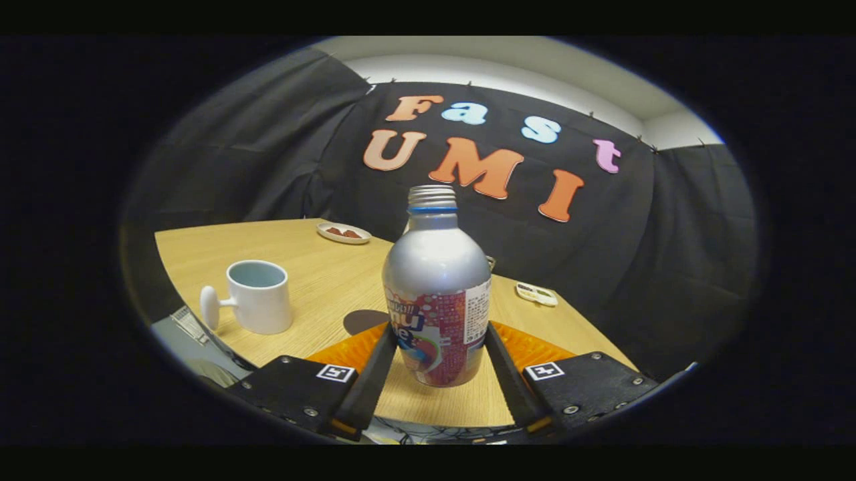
Q1. Before I do anything, I need to know how wide the bottle seen at [438, 300] is. [centimeters] Just the number.
A1. 6.2

Q2. please estimate depth for the bottle seen at [438, 300]
[centimeters] Just the number.
A2. 10.8

Q3. Estimate how far from the lens the coaster seen at [361, 321] is. [centimeters] Just the number.
A3. 31.2

Q4. Give me the depth of the cup seen at [257, 296]. [centimeters] Just the number.
A4. 15.5

